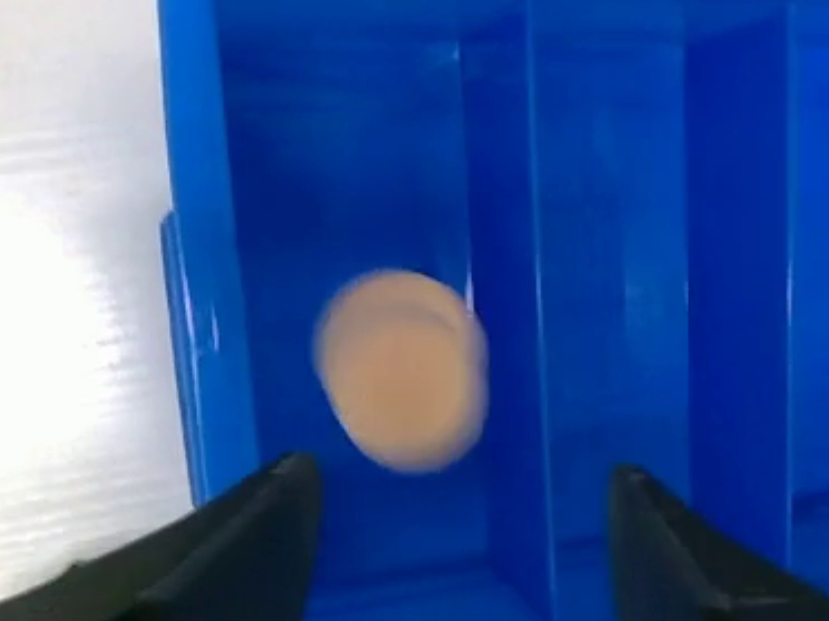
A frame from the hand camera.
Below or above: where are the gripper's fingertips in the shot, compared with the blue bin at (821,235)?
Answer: below
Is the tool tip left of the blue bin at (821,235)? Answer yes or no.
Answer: yes
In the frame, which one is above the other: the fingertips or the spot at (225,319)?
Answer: the spot at (225,319)
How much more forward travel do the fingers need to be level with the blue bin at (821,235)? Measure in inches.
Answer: 6.9
